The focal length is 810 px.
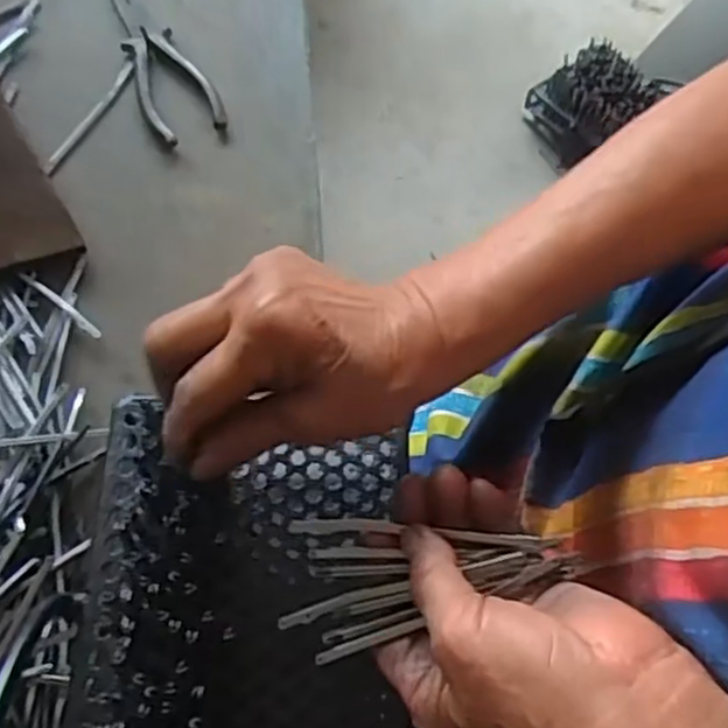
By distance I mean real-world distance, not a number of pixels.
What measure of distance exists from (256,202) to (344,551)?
27.2 cm

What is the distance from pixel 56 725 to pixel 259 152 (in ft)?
1.17

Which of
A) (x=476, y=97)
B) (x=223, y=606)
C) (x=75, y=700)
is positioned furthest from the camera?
(x=476, y=97)

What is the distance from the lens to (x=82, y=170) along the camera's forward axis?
53.3cm

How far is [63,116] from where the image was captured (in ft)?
1.82

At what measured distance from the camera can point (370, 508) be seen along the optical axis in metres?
0.38

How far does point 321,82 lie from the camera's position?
1.18 m

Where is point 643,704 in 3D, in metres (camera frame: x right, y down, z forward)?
(0.091, 0.110, 0.266)

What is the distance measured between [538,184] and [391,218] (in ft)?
0.74

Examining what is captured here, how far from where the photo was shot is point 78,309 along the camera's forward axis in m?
0.51

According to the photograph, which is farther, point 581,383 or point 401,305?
point 581,383

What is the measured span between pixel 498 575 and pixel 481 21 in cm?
111.6

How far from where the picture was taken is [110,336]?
0.50 m

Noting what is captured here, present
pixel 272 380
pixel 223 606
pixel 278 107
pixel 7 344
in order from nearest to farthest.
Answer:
pixel 272 380 < pixel 223 606 < pixel 7 344 < pixel 278 107

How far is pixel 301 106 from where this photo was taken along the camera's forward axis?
0.56 metres

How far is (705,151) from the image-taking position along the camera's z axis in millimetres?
326

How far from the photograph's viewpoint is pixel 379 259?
43.87 inches

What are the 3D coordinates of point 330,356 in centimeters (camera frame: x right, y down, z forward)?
(-1.2, -0.3, 30.4)

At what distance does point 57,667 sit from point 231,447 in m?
0.19

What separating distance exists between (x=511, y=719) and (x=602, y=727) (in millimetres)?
30

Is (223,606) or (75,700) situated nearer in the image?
(223,606)

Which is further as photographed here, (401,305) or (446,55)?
(446,55)

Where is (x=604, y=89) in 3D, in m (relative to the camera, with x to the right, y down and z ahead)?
(0.326, -0.372, 1.065)
